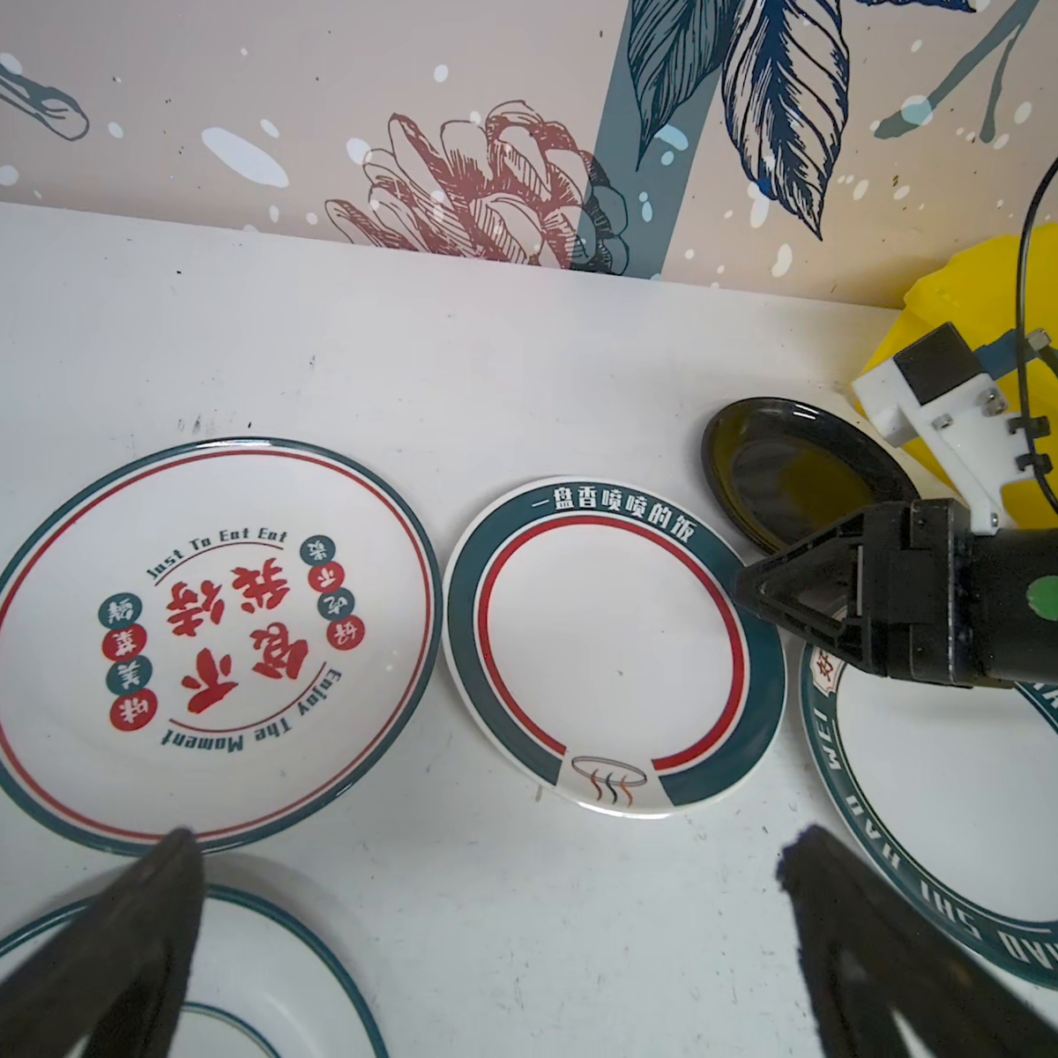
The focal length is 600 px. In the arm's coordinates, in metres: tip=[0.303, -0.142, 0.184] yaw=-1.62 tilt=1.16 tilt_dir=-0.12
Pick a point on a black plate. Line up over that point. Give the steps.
Black plate: pixel (785, 468)
Spot straight below the gripper: (413, 967)
Error right in the picture ~ 0.237 m
Error up in the picture ~ 0.266 m
Picture right, in the arm's axes = (cos(yaw), sin(yaw)) = (cos(-1.62), sin(-1.62)) = (-0.049, -0.999)
Picture up, in the arm's axes = (-sin(yaw), cos(yaw)) = (0.999, -0.049)
Move = error right * picture right + error up * picture up = 0.237 * (-0.049, -0.999) + 0.266 * (0.999, -0.049) = (0.254, -0.250) m
Target = tip + move = (0.303, -0.142) + (0.254, -0.250) = (0.557, -0.392) m
Distance to move = sqrt(0.254**2 + (-0.250)**2) = 0.356 m
Lined up before the move (within 0.02 m)? 0.356 >= 0.02, so no
